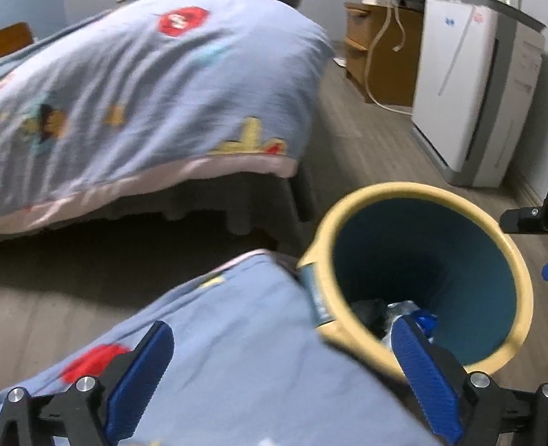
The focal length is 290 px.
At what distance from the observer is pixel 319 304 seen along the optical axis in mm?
245

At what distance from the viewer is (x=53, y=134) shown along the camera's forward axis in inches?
15.11

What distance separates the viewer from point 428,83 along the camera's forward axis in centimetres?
80.1

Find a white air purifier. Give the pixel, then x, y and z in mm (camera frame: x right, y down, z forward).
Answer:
(474,90), at (525, -365, 562)

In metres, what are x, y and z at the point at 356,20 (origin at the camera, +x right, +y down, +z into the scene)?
(0.399, -1.026, 1.129)

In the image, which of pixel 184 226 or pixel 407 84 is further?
pixel 407 84

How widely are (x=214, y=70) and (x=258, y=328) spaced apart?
275 millimetres

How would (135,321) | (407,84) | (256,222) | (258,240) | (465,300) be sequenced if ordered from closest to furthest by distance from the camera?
(135,321)
(465,300)
(256,222)
(258,240)
(407,84)

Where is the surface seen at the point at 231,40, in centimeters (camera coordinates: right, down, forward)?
(-5.1, -21.4, 28.4)

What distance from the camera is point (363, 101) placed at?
4.132ft

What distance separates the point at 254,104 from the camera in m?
0.275

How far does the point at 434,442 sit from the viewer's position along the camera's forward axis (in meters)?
0.157

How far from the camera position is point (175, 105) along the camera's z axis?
31.6 centimetres

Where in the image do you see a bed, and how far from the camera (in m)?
[121,90], 0.344 m

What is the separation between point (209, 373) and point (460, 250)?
35.5cm

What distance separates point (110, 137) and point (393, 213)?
0.426m

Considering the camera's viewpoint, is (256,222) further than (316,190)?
No

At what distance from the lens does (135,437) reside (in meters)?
0.177

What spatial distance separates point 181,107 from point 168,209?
217mm
